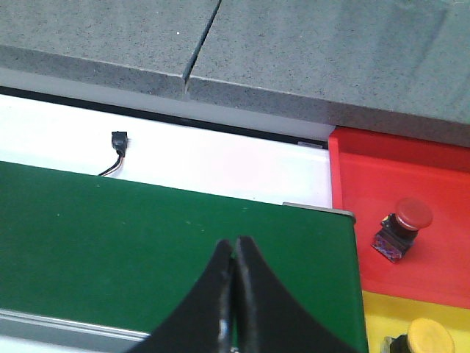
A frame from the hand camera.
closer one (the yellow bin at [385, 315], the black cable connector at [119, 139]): yellow bin
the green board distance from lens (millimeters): 333
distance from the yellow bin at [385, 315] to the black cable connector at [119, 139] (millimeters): 392
